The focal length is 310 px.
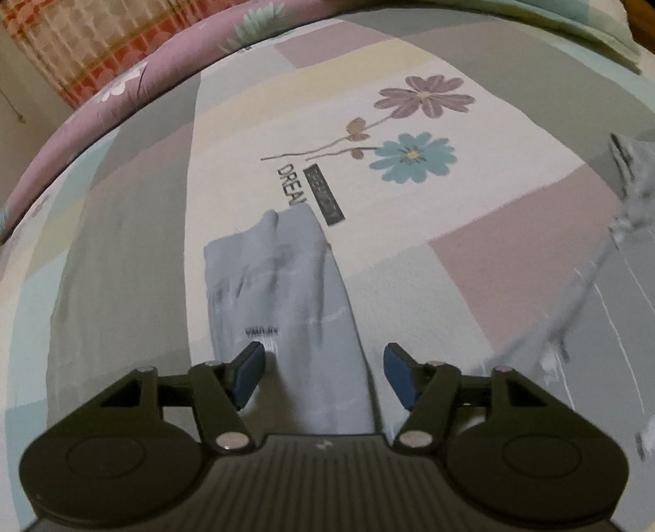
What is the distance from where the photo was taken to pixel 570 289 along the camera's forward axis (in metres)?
0.143

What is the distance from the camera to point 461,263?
7.07 inches

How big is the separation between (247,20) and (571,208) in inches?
29.41

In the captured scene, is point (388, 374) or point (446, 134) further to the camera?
point (446, 134)

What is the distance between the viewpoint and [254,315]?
0.644 ft

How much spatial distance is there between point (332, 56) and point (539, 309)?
45.2 centimetres

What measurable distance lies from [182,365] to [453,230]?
0.205 meters

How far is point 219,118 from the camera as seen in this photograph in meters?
0.383

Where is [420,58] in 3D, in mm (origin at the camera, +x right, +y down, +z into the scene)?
(125, -280, 341)

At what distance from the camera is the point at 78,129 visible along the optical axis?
1.889ft

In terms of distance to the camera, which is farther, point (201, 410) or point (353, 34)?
point (353, 34)

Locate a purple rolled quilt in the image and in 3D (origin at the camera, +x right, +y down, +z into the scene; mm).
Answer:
(118, 90), at (-520, -448, 562)

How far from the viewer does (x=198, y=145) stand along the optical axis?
1.165 ft

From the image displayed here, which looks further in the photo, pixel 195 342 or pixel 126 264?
pixel 126 264

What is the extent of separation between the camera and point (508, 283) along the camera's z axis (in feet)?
0.536

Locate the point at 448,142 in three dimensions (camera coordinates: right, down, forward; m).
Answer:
(0.104, -0.107, 0.241)

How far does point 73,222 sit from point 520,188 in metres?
0.597

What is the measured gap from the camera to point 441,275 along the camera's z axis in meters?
0.179
